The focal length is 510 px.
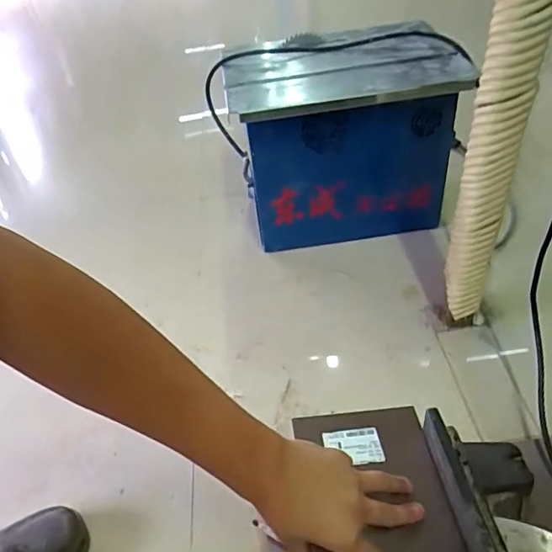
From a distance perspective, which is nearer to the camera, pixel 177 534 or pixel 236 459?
pixel 236 459

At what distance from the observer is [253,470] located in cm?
40.3

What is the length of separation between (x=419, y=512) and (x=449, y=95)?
624mm

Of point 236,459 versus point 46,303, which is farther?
point 236,459

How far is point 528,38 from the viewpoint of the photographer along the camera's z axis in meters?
0.530

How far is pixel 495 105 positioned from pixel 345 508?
0.454m

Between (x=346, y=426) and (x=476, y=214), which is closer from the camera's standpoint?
(x=346, y=426)

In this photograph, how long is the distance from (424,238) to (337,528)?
695 mm

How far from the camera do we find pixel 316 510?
0.421m

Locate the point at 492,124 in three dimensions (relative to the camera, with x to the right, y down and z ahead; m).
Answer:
(0.252, -0.176, 0.596)

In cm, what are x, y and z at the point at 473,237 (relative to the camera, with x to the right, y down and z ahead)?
(26.7, -5.2, 69.4)

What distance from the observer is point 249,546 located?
594 mm

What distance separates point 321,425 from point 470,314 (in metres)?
0.345

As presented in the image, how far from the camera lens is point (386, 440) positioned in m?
0.560

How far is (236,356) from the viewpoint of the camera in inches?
31.79

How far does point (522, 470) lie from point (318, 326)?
1.209ft

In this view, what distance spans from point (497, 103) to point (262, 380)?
1.598 ft

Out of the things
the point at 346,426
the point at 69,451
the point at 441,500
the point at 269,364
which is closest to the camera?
the point at 441,500

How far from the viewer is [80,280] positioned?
367 millimetres

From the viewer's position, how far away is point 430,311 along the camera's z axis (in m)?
0.850

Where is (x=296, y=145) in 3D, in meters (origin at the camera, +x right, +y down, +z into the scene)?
(0.035, -0.224, 0.881)

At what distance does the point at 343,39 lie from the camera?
937 mm

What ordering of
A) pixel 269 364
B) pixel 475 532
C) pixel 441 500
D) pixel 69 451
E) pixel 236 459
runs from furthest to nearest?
pixel 269 364, pixel 69 451, pixel 441 500, pixel 475 532, pixel 236 459
